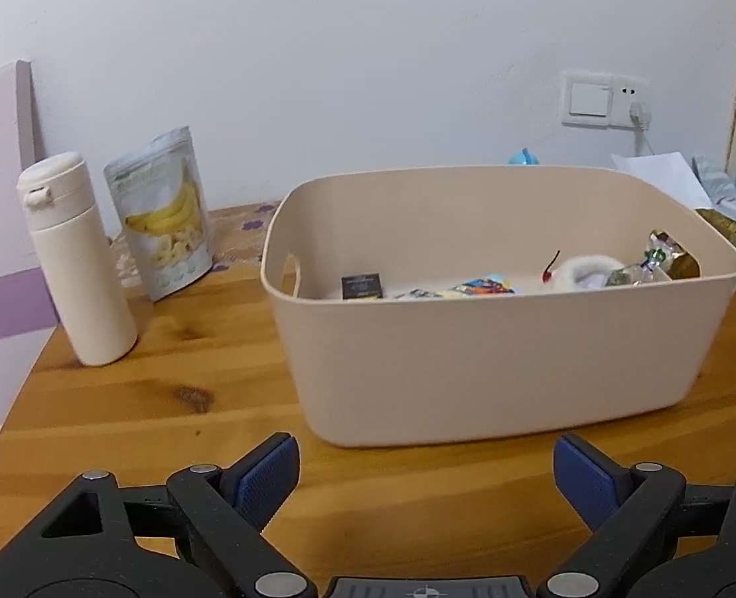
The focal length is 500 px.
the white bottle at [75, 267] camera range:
34.4 cm
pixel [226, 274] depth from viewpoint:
51.7 cm
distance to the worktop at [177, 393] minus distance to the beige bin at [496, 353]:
11.7 cm
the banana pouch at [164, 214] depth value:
46.5 cm
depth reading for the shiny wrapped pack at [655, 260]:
34.7 cm
